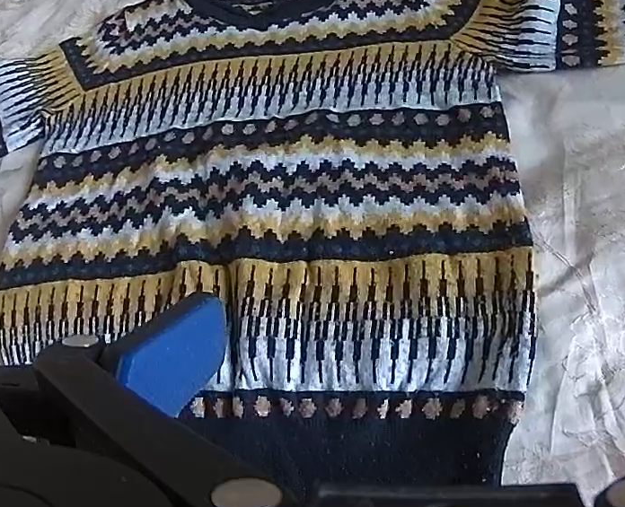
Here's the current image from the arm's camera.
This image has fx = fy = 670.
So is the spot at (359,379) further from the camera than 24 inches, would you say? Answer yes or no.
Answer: No.
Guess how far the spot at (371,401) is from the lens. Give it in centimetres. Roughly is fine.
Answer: 38 centimetres.
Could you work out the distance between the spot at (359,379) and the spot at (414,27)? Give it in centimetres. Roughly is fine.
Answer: 32 centimetres.
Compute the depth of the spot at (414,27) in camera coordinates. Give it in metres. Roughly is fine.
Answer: 0.55 metres.
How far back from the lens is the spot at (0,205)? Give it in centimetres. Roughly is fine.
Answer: 53 centimetres.
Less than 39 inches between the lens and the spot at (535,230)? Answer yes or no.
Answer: Yes.
